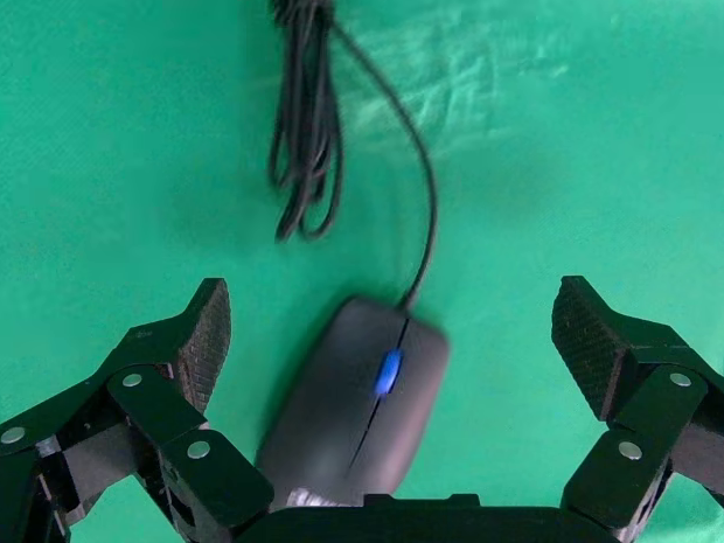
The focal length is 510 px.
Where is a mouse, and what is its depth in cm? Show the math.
Pixel: (359, 404)
Opposite edges: (292, 386), (416, 449)
Size in pixels = sqrt((416 - 292)**2 + (449 - 386)**2) = 139 px
Physical size ~ 5.7 cm
Distance = focal length * physical size / size in pixels = 510 * 5.7 / 139 = 20.9 cm
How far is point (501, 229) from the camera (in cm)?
21.1
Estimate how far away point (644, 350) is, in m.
0.110
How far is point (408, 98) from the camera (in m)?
0.190
